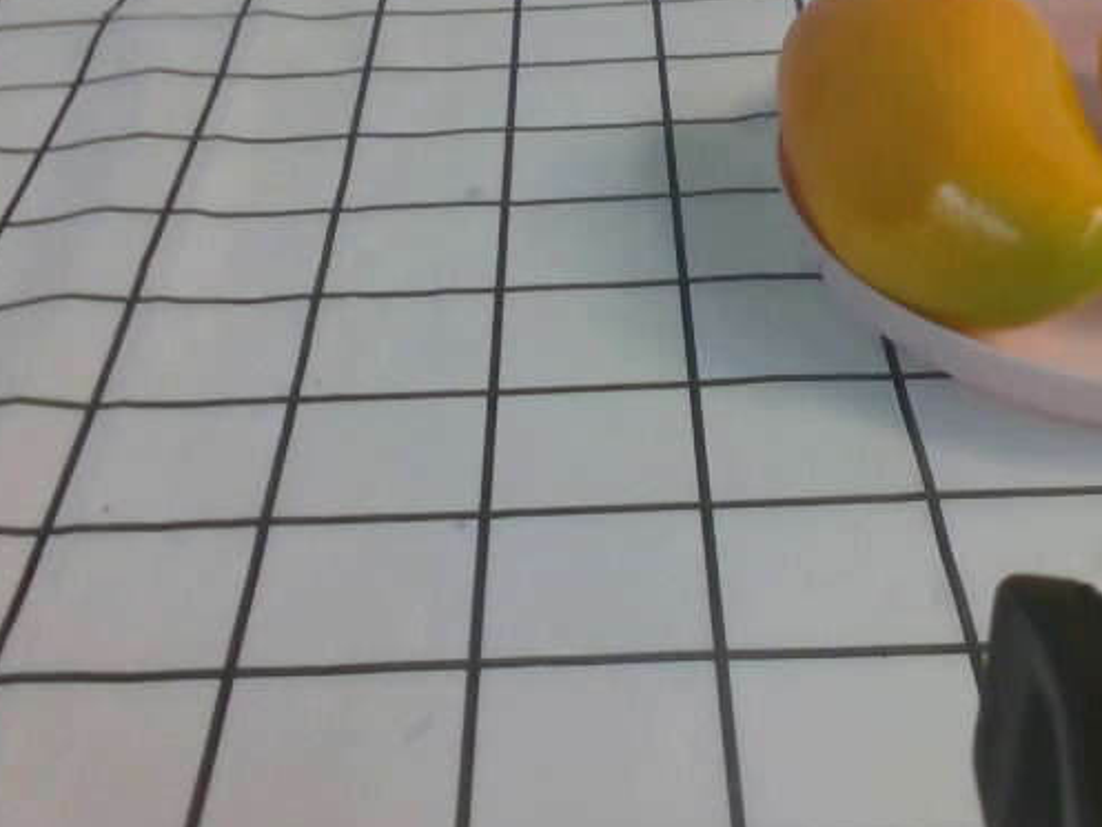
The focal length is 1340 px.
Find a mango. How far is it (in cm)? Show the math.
Position in the image: (954, 176)
Edges: (807, 210), (1073, 89)
Size in the image = sqrt((1073 - 807)**2 + (210 - 89)**2) = 292 px
Real size ~ 6.5 cm
Depth = focal length * real size / size in the image = 1340 * 6.5 / 292 = 29.8 cm
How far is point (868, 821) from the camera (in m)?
0.238
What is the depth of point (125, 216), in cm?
39.8
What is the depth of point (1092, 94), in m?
0.393
